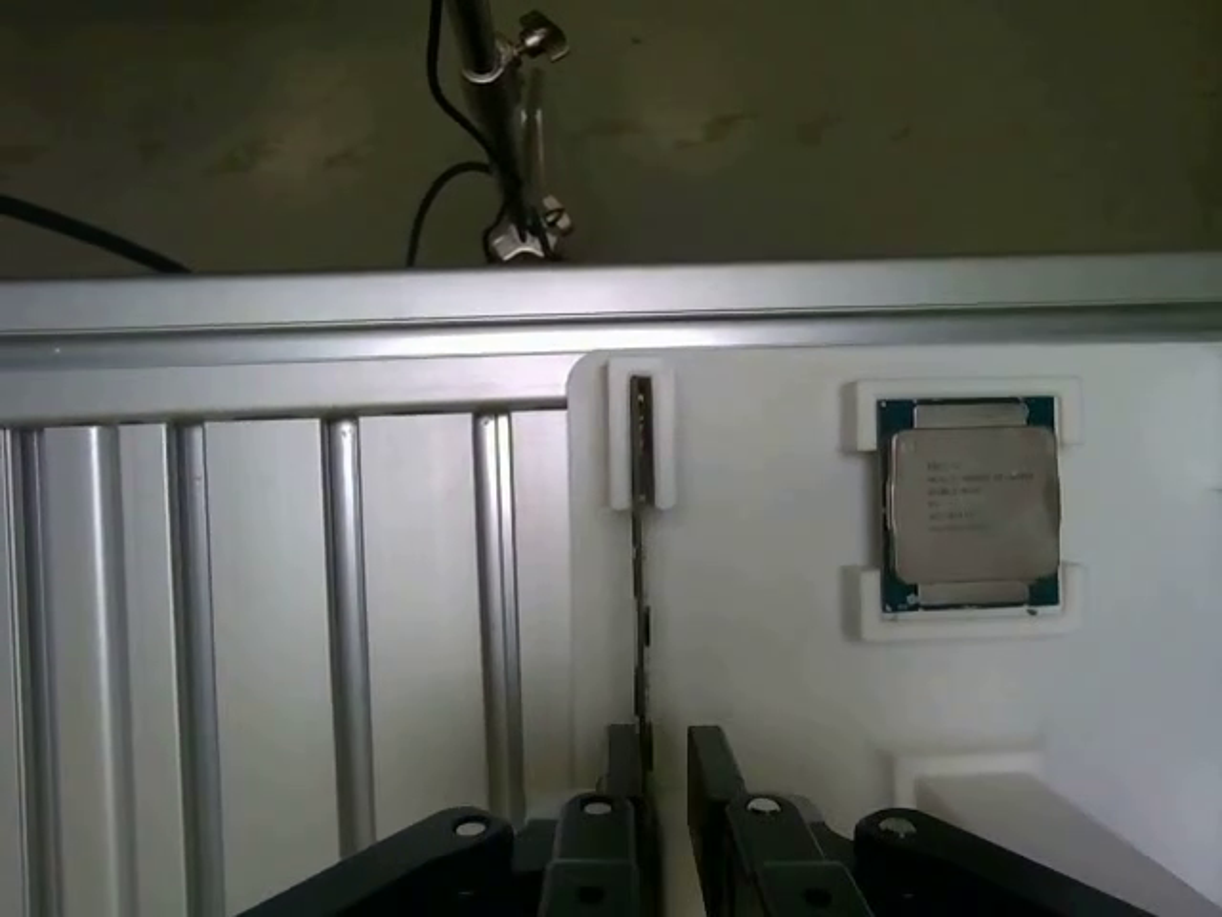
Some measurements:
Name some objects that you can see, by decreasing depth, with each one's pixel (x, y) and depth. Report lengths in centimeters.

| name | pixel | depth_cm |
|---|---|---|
| metal clamp stand | [506, 106] | 40.6 |
| white plastic tray | [762, 543] | 19.3 |
| silver CPU processor | [972, 505] | 18.2 |

